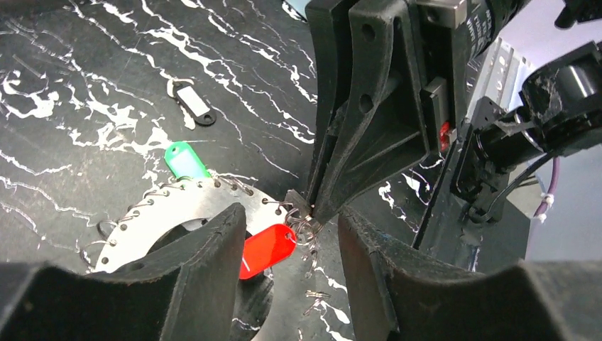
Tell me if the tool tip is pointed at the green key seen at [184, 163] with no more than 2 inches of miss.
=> no
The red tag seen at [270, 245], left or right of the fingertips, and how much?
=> 0.5 inches left
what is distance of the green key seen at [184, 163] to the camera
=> 9.7 inches
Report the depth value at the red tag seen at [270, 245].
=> 7.6 inches
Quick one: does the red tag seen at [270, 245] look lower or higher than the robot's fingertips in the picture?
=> lower
